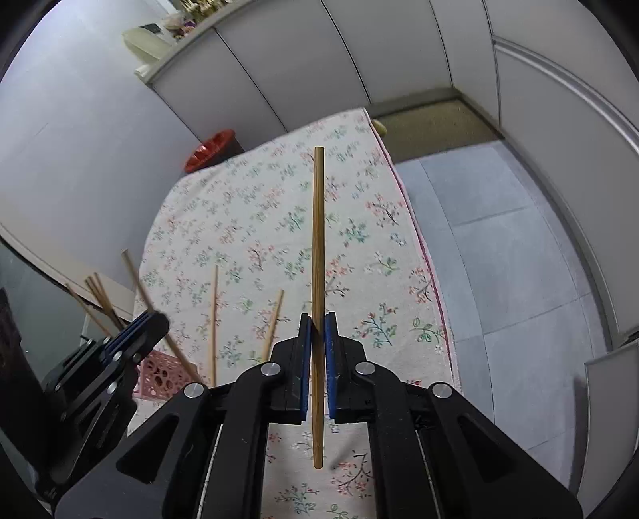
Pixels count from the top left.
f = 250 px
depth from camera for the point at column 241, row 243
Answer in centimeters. 40.6 cm
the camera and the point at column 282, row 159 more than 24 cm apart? yes
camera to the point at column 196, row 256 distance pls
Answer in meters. 0.455 m
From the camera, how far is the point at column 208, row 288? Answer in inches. 15.4 in
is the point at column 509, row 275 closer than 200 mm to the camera no
